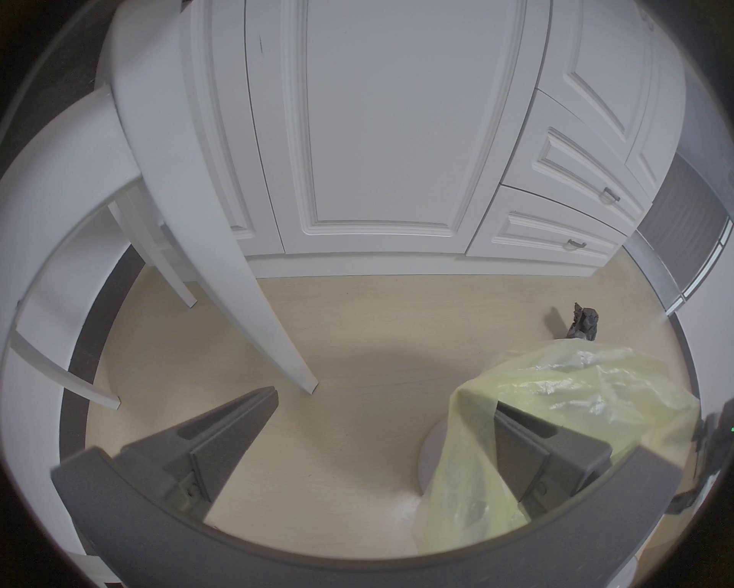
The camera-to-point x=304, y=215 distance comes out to 32.6 cm.
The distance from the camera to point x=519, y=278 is 52.7 cm.
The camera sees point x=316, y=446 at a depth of 26.1 cm.
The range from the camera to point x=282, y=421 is 27.8 cm.
